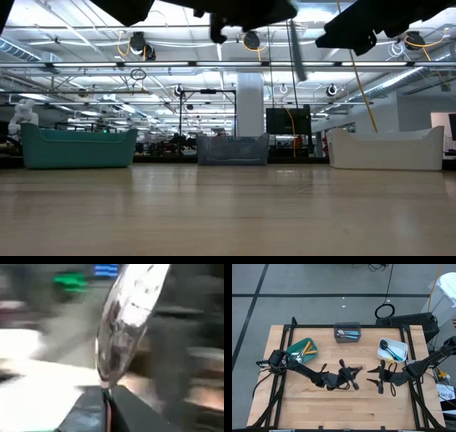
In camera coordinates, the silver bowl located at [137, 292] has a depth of 0.10 m.
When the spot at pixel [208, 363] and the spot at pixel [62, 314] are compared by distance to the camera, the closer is the spot at pixel [208, 363].
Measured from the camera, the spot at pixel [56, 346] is 3.21 m away.
